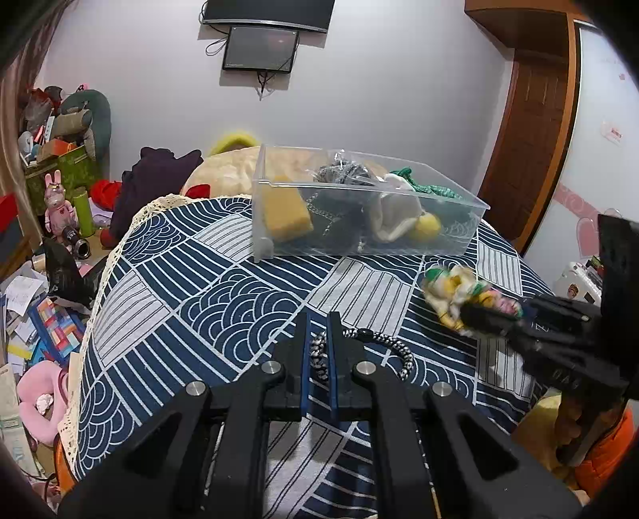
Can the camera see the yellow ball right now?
yes
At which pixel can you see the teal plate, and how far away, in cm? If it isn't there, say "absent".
absent
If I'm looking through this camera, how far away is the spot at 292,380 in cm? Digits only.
7.5
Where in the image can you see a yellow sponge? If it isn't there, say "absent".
286,217
